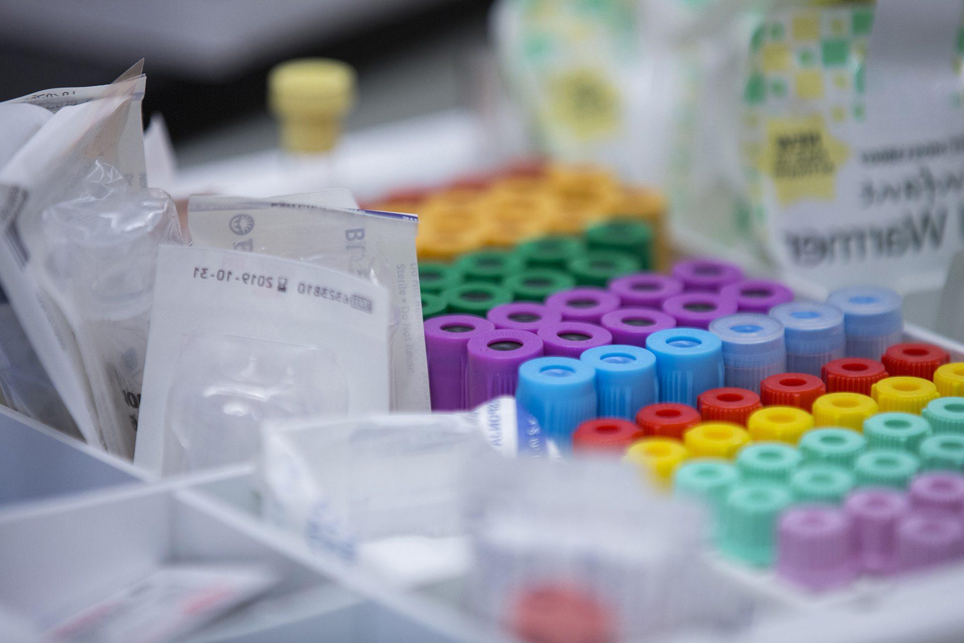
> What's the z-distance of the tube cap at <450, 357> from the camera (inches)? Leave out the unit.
15.3
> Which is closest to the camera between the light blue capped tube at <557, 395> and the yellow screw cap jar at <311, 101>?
light blue capped tube
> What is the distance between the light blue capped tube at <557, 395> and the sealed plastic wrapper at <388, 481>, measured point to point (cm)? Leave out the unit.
4.7
